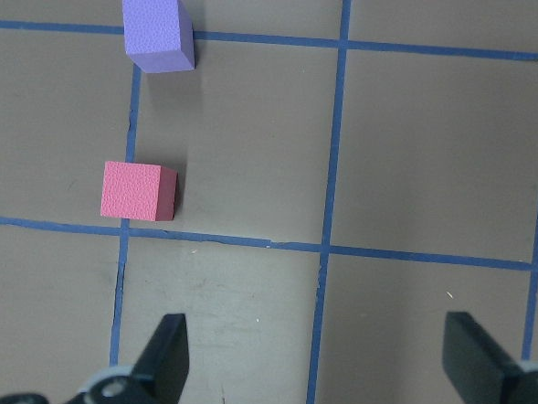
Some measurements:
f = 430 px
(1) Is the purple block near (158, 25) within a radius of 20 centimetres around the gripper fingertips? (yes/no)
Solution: No.
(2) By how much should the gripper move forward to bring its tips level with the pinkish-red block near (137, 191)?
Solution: ~293 millimetres.
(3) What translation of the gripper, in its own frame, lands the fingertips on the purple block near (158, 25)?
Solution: 148 millimetres left, then 175 millimetres up, then 319 millimetres forward.
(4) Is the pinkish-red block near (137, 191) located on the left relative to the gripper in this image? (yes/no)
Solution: Yes.
